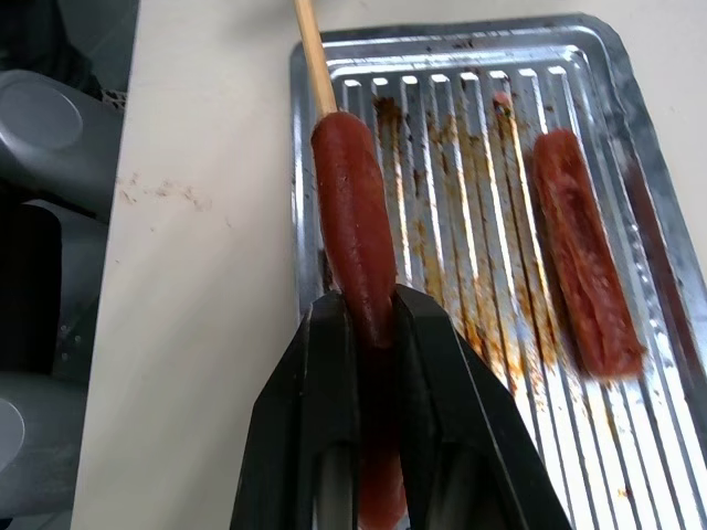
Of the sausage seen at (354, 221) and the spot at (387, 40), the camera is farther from the spot at (387, 40).
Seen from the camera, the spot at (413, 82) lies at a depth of 19.0 centimeters.
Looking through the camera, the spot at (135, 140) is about 19.1 centimeters away.
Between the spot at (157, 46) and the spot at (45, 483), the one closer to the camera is the spot at (157, 46).
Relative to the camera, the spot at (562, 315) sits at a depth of 16.0 centimeters.
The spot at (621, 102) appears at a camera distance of 17.7 centimeters.
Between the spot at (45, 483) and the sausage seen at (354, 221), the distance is 31.9 centimeters.
